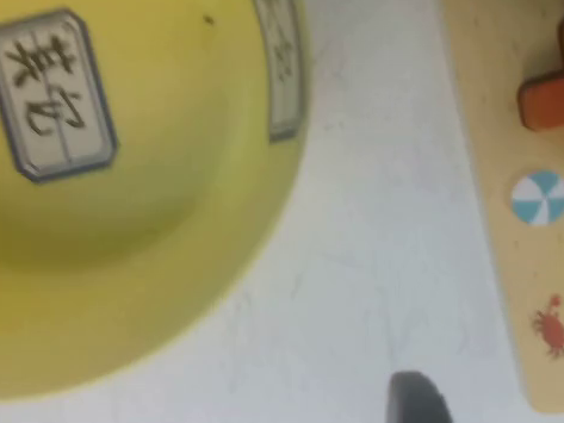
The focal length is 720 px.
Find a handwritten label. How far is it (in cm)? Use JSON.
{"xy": [42, 64], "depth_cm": 16.6}
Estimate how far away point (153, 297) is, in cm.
15.4
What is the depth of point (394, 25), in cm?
16.9
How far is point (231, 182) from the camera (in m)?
0.164
